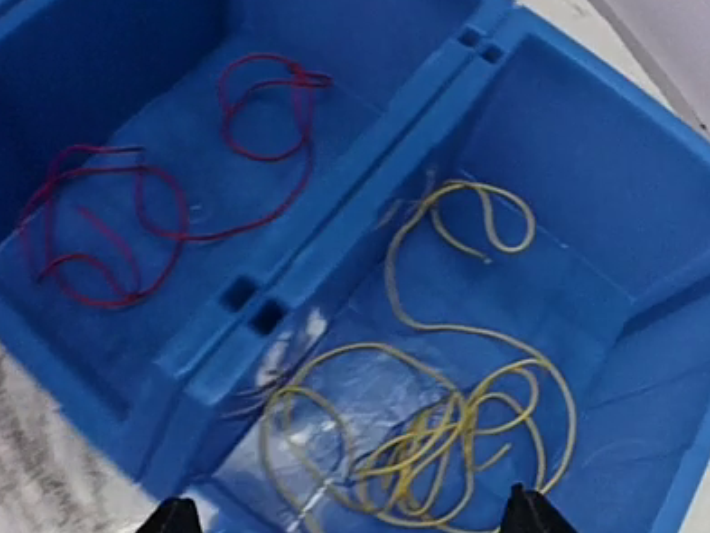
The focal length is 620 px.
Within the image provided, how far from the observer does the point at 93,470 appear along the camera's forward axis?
25.2cm

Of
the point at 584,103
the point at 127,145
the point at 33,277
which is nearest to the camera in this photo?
the point at 584,103

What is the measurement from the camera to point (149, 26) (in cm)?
27.4

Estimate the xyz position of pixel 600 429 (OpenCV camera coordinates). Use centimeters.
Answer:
(10.8, 7.3, 25.6)

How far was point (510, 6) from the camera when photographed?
24.0 cm

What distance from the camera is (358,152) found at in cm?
20.2

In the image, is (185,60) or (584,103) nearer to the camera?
(584,103)

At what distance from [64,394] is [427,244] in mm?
187

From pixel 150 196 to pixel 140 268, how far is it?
0.039 metres

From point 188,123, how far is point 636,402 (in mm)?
259

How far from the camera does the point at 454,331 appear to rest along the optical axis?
30.1 centimetres

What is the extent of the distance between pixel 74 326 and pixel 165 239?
61 mm

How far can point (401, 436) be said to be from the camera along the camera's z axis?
0.278 metres

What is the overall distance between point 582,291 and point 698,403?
12.9 centimetres

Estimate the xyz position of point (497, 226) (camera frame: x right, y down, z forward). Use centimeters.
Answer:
(7.6, -2.1, 32.4)

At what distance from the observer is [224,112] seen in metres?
0.325

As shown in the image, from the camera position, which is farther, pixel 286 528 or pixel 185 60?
pixel 185 60

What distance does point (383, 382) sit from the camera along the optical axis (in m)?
0.286

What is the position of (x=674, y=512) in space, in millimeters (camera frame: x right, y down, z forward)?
(102, 81, 173)

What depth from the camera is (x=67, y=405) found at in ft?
0.688

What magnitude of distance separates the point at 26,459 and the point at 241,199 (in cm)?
16.5

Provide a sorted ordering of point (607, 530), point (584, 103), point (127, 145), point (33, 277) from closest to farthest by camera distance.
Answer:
1. point (607, 530)
2. point (584, 103)
3. point (33, 277)
4. point (127, 145)

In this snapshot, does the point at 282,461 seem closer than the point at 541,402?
Yes
